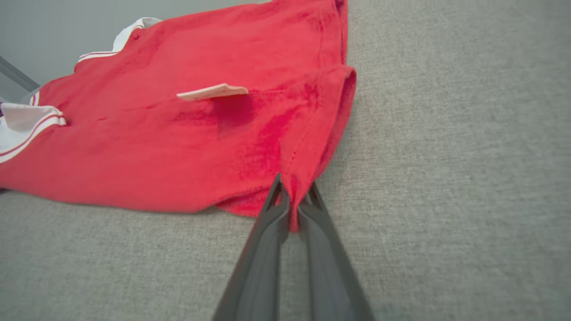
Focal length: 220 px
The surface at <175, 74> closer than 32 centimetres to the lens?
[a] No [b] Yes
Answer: [b]
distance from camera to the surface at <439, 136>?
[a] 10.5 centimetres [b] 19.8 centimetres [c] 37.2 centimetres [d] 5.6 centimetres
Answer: [a]
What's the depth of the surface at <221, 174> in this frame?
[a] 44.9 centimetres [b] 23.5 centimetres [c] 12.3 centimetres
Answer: [c]
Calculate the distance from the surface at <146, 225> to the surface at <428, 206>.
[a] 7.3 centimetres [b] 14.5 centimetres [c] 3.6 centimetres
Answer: [b]
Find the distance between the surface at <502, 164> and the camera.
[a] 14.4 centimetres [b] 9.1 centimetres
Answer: [b]
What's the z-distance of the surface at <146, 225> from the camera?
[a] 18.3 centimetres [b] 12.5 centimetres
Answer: [b]
